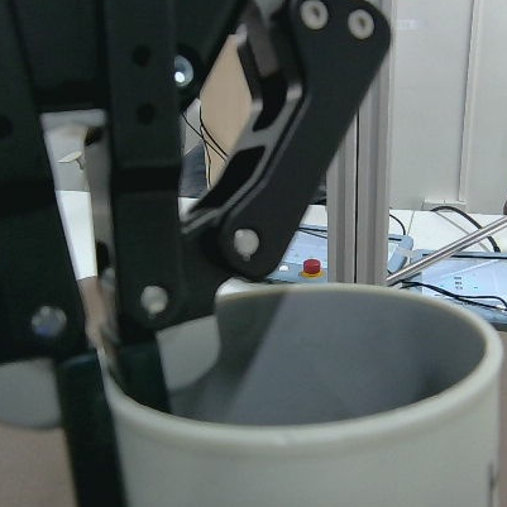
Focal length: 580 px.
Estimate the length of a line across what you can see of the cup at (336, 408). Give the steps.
Physical size ≈ 6.9 cm
Edges: (111, 408), (498, 408)
Apparent size = 498 − 111 = 387 px
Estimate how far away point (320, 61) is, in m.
0.11
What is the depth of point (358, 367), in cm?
15.4
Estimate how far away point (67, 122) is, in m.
0.10
